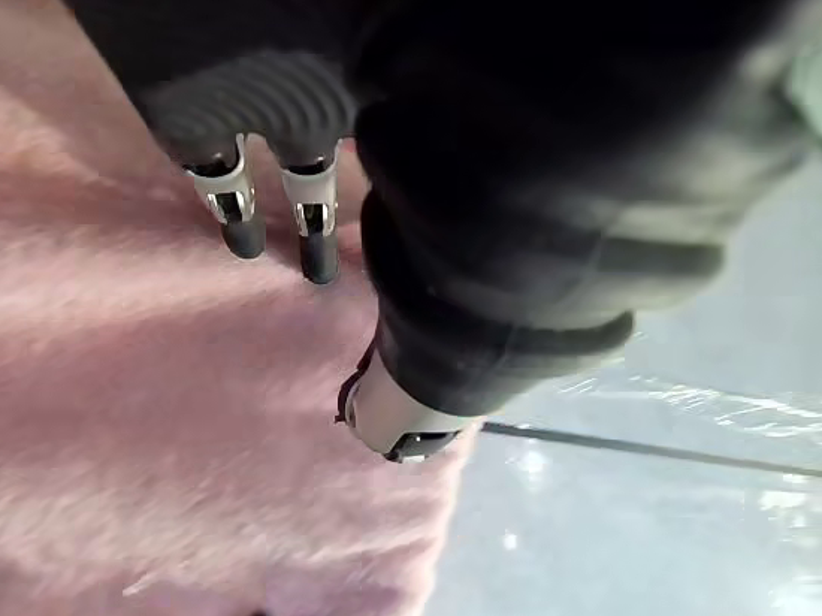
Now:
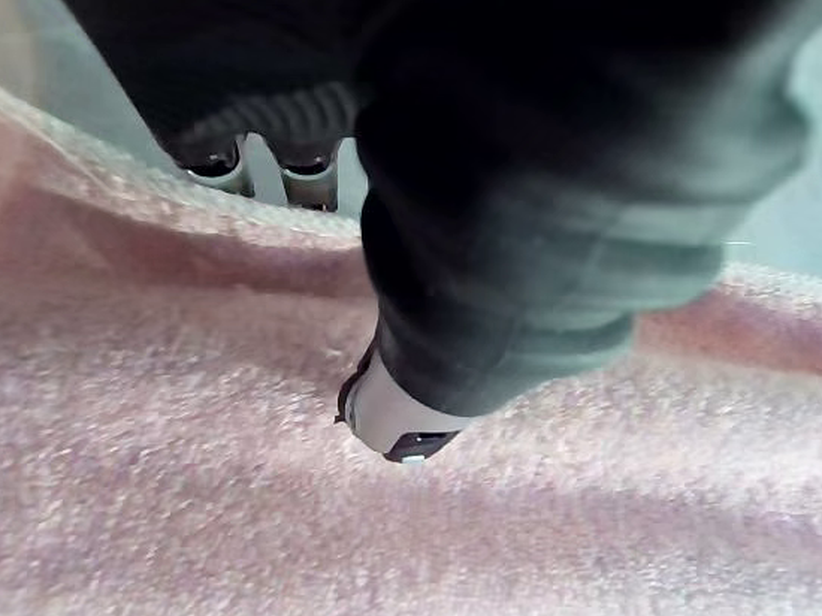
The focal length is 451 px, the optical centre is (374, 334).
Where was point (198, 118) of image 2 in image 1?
on the gripper
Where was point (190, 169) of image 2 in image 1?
on the gripper
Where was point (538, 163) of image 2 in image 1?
on the gripper
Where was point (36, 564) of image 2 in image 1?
out of view
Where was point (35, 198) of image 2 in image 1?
out of view
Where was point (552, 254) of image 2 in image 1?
on the gripper
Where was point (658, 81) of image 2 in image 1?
on the gripper
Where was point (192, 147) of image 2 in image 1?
on the gripper
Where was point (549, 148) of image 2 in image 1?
on the gripper
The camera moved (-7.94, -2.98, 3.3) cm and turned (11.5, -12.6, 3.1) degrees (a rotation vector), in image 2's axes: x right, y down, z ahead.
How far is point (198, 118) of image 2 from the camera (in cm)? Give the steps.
Match in image 1: it moves with the camera, so can't triangulate
Depth by eye ≈ 9.2 cm
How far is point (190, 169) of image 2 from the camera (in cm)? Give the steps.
Match in image 1: it moves with the camera, so can't triangulate
Depth by eye ≈ 11.7 cm
